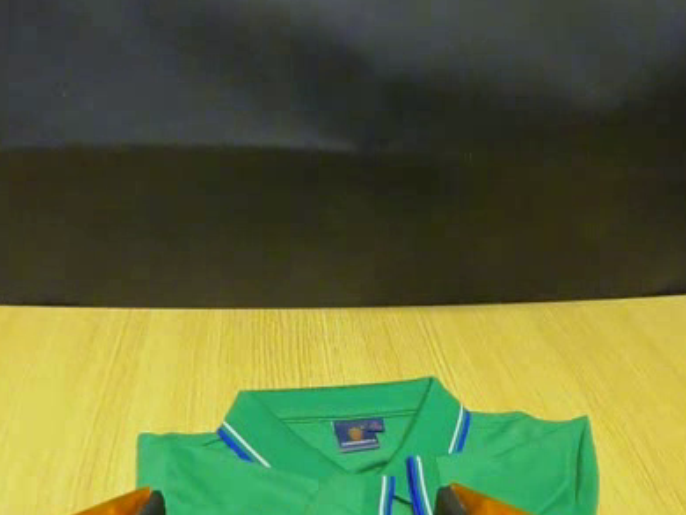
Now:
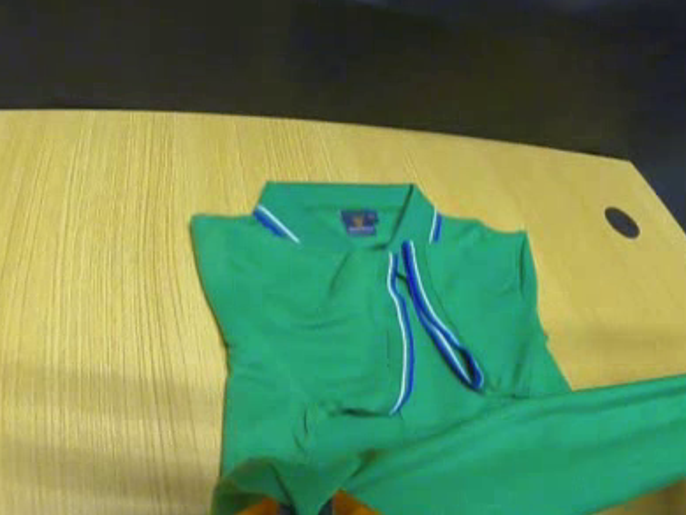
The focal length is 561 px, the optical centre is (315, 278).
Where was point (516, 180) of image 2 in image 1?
[575, 348]
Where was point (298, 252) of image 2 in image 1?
[264, 478]
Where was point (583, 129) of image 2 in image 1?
[654, 263]
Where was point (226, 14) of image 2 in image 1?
[170, 183]
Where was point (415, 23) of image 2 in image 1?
[406, 165]
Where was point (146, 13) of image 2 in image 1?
[82, 188]
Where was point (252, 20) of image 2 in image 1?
[202, 186]
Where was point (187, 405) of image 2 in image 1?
out of view
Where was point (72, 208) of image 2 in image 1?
[19, 416]
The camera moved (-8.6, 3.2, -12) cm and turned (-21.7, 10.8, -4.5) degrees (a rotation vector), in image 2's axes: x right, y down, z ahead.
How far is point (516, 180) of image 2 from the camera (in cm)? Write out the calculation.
Match in image 1: (575, 348)
Lens distortion: too large to triangulate
Depth by eye ~ 65.5 cm
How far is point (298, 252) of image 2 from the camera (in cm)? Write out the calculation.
Match in image 1: (264, 478)
Lens distortion: too large to triangulate
Depth by eye ~ 48.0 cm
